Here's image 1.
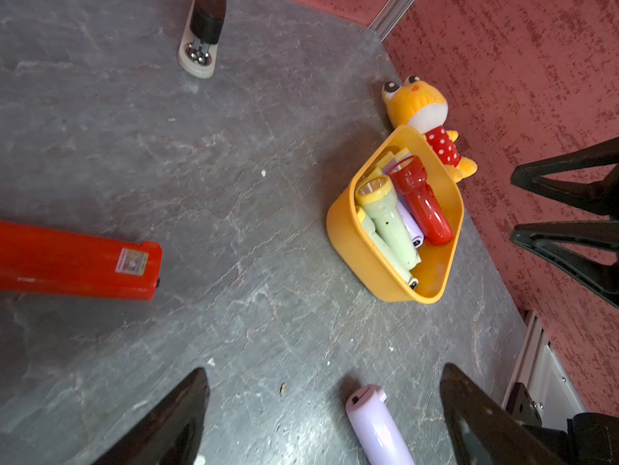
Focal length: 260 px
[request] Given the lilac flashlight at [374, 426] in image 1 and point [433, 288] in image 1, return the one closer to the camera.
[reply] The lilac flashlight at [374, 426] in image 1
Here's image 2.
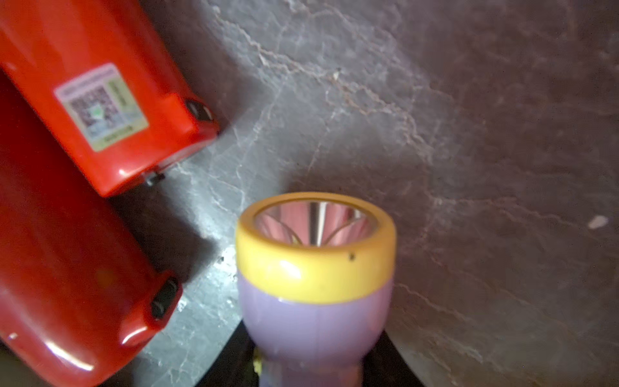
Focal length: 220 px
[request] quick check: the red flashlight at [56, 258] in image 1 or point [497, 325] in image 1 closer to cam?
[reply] The red flashlight at [56, 258] in image 1
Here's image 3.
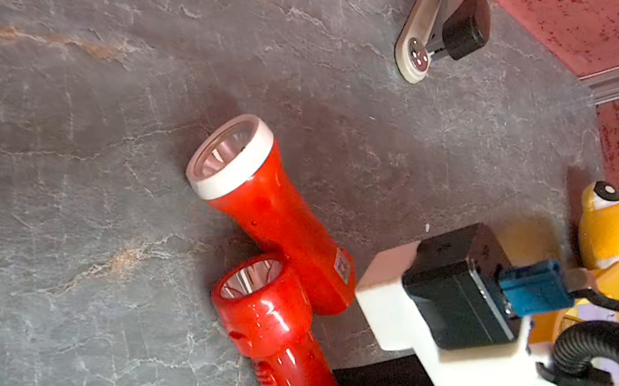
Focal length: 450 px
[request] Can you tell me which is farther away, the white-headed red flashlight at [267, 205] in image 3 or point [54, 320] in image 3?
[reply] The white-headed red flashlight at [267, 205] in image 3
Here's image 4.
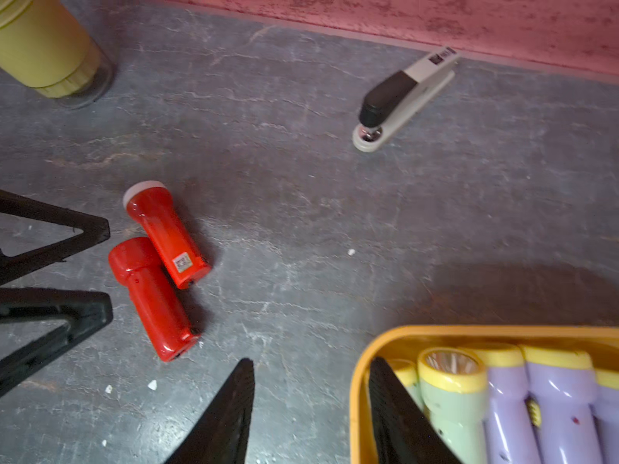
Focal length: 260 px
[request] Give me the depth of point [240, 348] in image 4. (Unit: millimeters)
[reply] ~268 mm
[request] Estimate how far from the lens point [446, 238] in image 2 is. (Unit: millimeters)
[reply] ~92 mm
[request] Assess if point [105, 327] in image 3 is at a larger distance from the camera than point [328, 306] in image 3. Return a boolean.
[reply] False
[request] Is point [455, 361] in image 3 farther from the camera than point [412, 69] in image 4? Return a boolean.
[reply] False
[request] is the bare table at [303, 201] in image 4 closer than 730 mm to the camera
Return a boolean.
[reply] True
